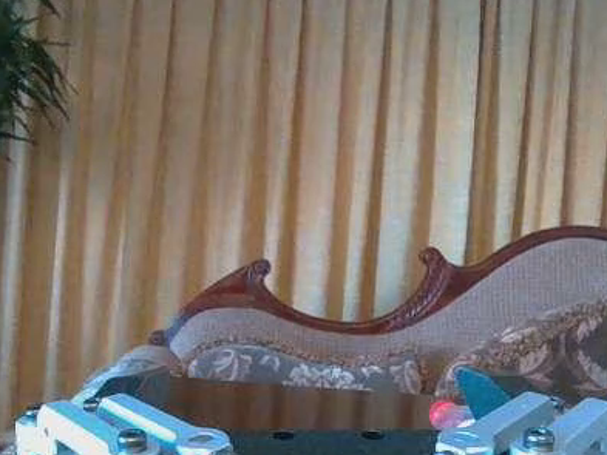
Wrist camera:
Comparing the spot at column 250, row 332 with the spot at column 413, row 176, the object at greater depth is the spot at column 413, row 176.
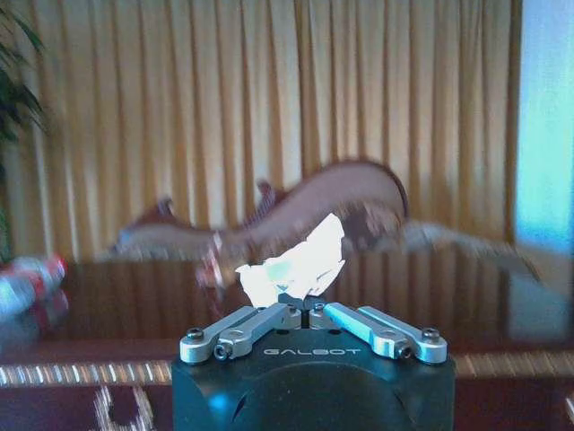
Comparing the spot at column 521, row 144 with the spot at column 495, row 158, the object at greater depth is the spot at column 495, row 158.
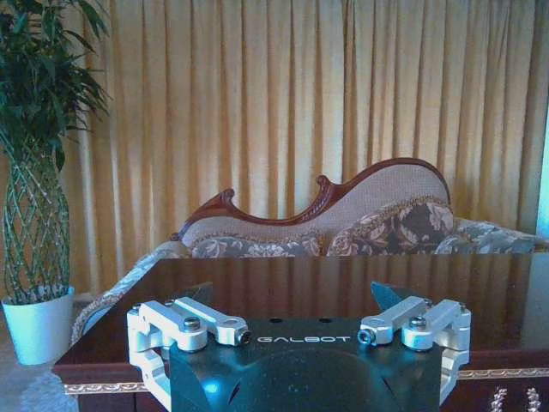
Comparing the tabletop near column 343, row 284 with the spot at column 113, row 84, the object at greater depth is the spot at column 113, row 84.
